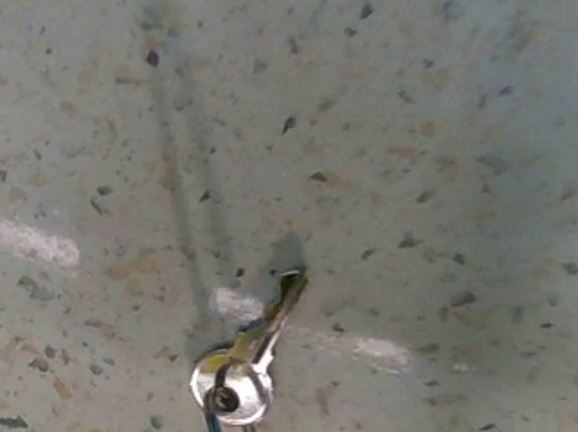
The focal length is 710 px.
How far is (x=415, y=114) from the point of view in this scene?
10.2 centimetres

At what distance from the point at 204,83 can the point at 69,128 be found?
0.022 m

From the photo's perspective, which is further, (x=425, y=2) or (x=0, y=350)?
(x=0, y=350)

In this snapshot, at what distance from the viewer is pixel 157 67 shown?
0.335ft

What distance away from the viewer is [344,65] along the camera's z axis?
0.101m

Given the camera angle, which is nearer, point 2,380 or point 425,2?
point 425,2

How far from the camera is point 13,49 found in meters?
0.102

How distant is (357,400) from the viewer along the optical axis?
11.8 centimetres

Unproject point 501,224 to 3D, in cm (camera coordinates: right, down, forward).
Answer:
(3.1, 0.1, 10.7)

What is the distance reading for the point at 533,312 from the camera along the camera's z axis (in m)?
0.111

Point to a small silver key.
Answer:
(245,360)

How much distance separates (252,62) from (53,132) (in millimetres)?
33

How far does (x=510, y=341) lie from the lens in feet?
0.370

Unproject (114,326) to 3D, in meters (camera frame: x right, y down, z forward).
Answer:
(-0.030, 0.019, 0.116)

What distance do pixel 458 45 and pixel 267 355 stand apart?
2.16 inches

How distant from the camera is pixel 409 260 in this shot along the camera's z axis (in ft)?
0.359

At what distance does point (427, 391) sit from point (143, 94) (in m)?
0.065
